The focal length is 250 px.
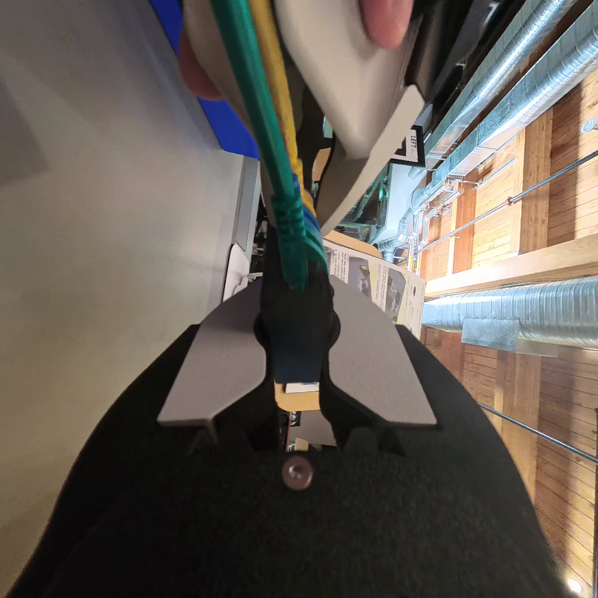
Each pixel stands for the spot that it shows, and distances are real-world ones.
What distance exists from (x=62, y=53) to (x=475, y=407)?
9.62 inches

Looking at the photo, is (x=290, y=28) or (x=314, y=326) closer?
(x=290, y=28)

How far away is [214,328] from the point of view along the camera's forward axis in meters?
0.09

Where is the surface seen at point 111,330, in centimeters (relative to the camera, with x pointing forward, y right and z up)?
(19.4, -14.4, -2.4)

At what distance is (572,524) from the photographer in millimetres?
2254

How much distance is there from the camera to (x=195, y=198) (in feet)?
1.00

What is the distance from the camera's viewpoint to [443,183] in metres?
4.03

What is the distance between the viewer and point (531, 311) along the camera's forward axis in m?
1.94

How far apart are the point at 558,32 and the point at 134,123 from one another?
4.77 metres

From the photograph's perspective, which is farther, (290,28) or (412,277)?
(412,277)

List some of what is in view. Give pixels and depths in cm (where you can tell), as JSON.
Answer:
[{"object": "switch", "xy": [297, 329], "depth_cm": 8.5}, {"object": "yellow cord", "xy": [284, 106]}, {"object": "blue plug", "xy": [309, 213]}, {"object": "printed cardboard box", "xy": [372, 284], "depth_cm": 53.9}, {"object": "green cord", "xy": [291, 239]}]

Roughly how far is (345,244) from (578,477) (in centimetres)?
342.7

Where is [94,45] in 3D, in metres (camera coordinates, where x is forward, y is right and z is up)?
(0.151, -0.124, 0.153)

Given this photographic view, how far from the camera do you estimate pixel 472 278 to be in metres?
3.15

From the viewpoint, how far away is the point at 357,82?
70 mm

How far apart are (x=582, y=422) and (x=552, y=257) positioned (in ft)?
5.06

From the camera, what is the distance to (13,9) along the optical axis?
0.11 meters

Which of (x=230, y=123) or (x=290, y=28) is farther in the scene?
(x=230, y=123)
